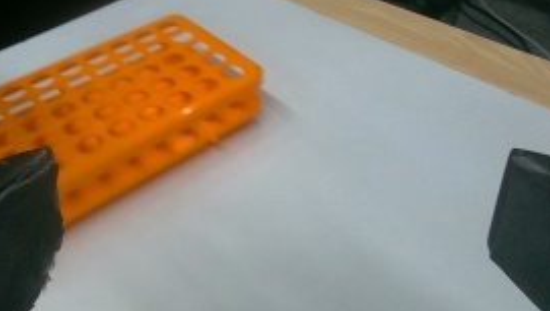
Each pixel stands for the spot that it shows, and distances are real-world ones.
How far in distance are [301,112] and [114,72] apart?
5.87 inches

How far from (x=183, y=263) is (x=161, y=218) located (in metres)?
0.038

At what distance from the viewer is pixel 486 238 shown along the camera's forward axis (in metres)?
0.275

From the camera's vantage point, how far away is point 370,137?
336 mm

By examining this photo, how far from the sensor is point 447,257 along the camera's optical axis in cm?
26.6

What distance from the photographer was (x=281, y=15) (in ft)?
1.530

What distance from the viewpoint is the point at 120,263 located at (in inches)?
10.31

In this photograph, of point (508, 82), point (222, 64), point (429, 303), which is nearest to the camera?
point (429, 303)

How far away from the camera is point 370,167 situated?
315 millimetres

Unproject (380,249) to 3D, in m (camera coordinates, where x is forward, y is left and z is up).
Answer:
(0.270, -0.061, -0.055)

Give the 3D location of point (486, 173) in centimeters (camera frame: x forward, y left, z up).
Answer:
(31.0, -13.9, -1.2)

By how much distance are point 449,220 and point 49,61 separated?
1.249ft

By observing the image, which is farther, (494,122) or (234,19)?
(234,19)

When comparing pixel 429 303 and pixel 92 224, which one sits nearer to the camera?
pixel 429 303

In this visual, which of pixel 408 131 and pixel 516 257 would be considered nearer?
pixel 516 257

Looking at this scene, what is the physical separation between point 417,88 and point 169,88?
0.668 ft

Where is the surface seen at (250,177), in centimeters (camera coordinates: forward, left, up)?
(30.9, 1.8, -1.5)

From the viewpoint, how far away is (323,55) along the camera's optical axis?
1.346 ft

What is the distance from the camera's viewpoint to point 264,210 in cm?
29.0

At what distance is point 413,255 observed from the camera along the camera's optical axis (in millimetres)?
267

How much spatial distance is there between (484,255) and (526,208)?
205mm

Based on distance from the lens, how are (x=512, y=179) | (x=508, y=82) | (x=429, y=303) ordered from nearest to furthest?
(x=512, y=179) → (x=429, y=303) → (x=508, y=82)

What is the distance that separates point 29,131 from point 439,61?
364mm
